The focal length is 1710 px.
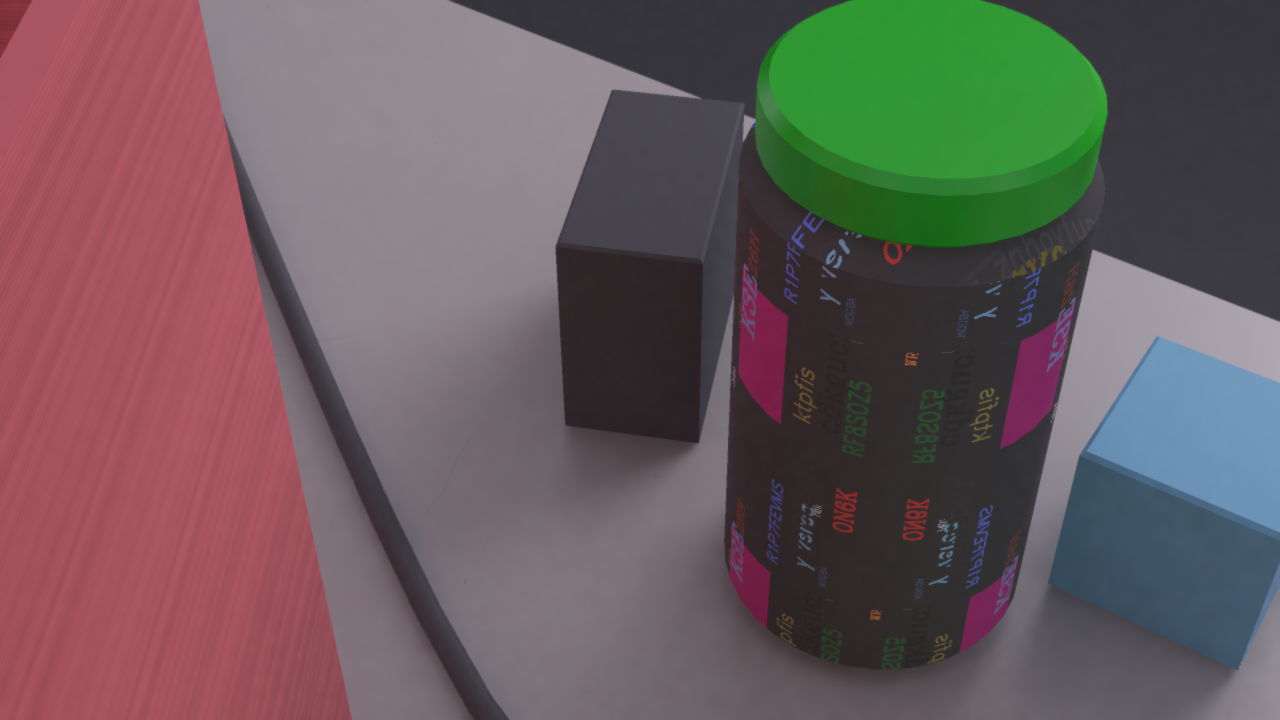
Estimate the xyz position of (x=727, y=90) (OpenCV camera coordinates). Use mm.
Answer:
(83, -255, 1614)

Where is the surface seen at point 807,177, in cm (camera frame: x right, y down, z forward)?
(2.9, -3.2, 29.7)

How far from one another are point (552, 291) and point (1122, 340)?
0.155m

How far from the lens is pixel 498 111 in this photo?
537 mm

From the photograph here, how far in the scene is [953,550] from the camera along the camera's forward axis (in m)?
0.348

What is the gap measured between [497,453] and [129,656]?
0.240m

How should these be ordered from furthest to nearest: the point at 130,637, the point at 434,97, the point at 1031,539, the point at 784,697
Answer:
1. the point at 434,97
2. the point at 1031,539
3. the point at 784,697
4. the point at 130,637

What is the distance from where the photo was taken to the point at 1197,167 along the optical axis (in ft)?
4.990

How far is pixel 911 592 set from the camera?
0.355 metres

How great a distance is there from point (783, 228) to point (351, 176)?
0.237 m

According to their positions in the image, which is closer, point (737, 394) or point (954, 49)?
point (954, 49)

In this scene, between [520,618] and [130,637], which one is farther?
[520,618]

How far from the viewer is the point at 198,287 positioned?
0.705 feet

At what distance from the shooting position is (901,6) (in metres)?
0.326

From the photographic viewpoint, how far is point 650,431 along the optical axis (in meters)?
0.431

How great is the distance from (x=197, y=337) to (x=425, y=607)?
0.595 feet

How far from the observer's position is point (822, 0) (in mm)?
1728
